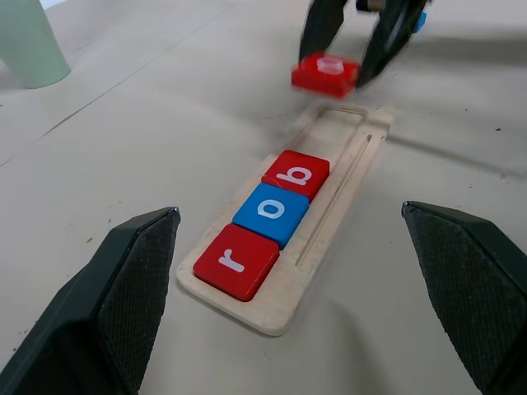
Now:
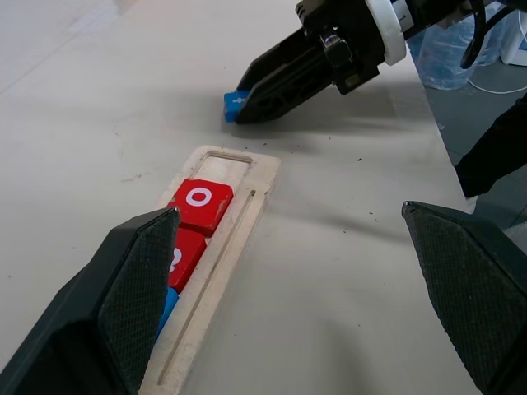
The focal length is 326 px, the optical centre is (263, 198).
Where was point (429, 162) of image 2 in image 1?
out of view
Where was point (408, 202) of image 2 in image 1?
on the gripper
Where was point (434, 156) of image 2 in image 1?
out of view
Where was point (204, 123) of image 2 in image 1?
hidden
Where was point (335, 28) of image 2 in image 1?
out of view
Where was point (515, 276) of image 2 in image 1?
on the gripper
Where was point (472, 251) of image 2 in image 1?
on the gripper
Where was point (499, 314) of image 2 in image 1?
on the gripper
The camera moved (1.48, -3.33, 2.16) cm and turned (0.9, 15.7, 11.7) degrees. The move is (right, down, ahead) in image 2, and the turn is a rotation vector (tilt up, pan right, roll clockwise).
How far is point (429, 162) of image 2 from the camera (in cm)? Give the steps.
Same point in image 1: out of view, so can't triangulate
Depth ≈ 20.6 cm
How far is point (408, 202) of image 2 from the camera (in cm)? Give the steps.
Same point in image 1: it moves with the camera, so can't triangulate
Depth ≈ 10.2 cm
